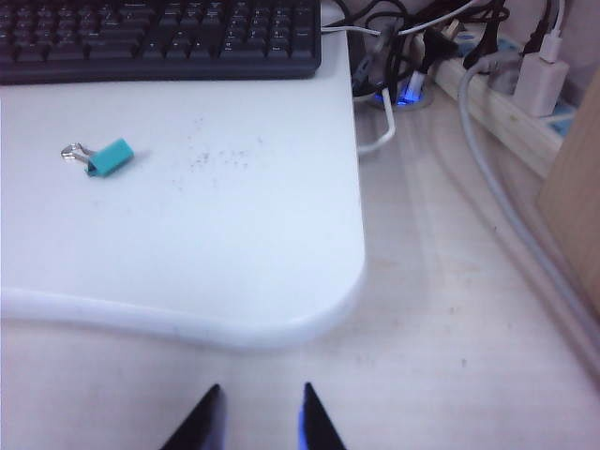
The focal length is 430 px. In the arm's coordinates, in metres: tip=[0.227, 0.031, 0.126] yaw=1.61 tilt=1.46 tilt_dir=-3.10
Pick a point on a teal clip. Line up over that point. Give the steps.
Teal clip: at (105, 161)
Going straight down, the gripper lands: below the image
Error right in the image ≈ -0.113 m
Error up in the image ≈ 0.168 m
Image right, in the arm's axes = (cos(yaw), sin(yaw)) = (cos(1.61), sin(1.61)) = (-0.039, 0.999)
Image up, in the arm's axes = (-sin(yaw), cos(yaw)) = (-0.999, -0.039)
Move = error right × image right + error up × image up = -0.113 × (-0.039, 0.999) + 0.168 × (-0.999, -0.039) = (-0.163, -0.119) m
Target = tip + move = (0.227, 0.031) + (-0.163, -0.119) = (0.064, -0.088) m
Length of the move = √((-0.163)² + (-0.119)²) = 0.202 m
Already lined up (within 0.02 m)? 0.202 ≥ 0.02, so no
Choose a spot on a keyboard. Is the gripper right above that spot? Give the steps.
Keyboard: at (54, 41)
Going straight down, the gripper lands: below the image
Error right in the image ≈ -0.207 m
Error up in the image ≈ 0.319 m
Image right, in the arm's axes = (cos(yaw), sin(yaw)) = (cos(1.61), sin(1.61)) = (-0.039, 0.999)
Image up, in the arm's axes = (-sin(yaw), cos(yaw)) = (-0.999, -0.039)
Move = error right × image right + error up × image up = -0.207 × (-0.039, 0.999) + 0.319 × (-0.999, -0.039) = (-0.311, -0.219) m
Target = tip + move = (0.227, 0.031) + (-0.311, -0.219) = (-0.084, -0.188) m
Length of the move = √((-0.311)² + (-0.219)²) = 0.380 m
Lined up (within 0.02 m)? 0.380 ≥ 0.02, so no
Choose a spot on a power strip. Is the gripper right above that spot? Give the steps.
Power strip: at (534, 140)
Going straight down, the gripper lands: below the image
Error right in the image ≈ 0.185 m
Error up in the image ≈ 0.260 m
Image right, in the arm's axes = (cos(yaw), sin(yaw)) = (cos(1.61), sin(1.61)) = (-0.039, 0.999)
Image up, in the arm's axes = (-sin(yaw), cos(yaw)) = (-0.999, -0.039)
Move = error right × image right + error up × image up = 0.185 × (-0.039, 0.999) + 0.260 × (-0.999, -0.039) = (-0.267, 0.175) m
Target = tip + move = (0.227, 0.031) + (-0.267, 0.175) = (-0.040, 0.206) m
Length of the move = √((-0.267)² + 0.175²) = 0.319 m
Lined up (within 0.02 m)? 0.319 ≥ 0.02, so no
